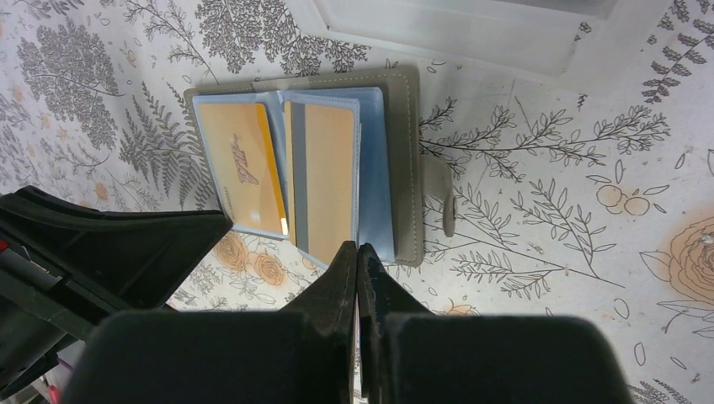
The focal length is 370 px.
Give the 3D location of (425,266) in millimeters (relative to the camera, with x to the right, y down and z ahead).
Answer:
(37, 34, 206)

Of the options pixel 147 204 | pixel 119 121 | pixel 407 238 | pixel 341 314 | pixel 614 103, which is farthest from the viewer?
pixel 147 204

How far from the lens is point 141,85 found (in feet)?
0.884

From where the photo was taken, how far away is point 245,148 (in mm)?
224

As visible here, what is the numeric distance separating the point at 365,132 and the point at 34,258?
19.0 cm

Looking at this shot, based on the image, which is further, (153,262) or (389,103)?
(153,262)

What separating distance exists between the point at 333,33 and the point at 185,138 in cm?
16.9

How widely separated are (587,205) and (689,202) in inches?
1.32

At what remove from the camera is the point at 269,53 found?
20.5 centimetres

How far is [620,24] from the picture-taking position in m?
0.090

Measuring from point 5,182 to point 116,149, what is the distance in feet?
0.982

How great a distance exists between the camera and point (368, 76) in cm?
18.2

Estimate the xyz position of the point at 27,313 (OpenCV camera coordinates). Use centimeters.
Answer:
(-18.3, 5.9, 19.8)

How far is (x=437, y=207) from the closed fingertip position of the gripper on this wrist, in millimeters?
60

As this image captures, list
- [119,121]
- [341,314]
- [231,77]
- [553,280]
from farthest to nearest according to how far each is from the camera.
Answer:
[119,121], [231,77], [553,280], [341,314]

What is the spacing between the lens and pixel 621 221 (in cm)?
15.1

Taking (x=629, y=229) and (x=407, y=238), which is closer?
(x=629, y=229)

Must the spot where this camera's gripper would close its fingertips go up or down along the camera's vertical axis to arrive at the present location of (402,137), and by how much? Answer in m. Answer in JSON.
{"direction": "up", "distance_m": 0.052}

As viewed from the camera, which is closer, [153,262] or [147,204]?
[153,262]

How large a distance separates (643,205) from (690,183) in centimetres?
1.6

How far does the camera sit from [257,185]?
231mm

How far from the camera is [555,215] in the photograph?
16.3 cm

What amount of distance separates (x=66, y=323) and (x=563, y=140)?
0.270 metres

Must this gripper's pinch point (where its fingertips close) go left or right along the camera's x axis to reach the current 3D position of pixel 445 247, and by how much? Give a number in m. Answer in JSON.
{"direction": "right", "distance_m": 0.047}

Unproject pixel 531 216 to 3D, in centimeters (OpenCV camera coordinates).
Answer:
(7.9, 0.5, 16.8)

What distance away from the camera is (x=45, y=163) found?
397 mm

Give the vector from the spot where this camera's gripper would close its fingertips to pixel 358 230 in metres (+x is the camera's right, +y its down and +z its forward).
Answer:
(0.000, -0.006, 0.040)
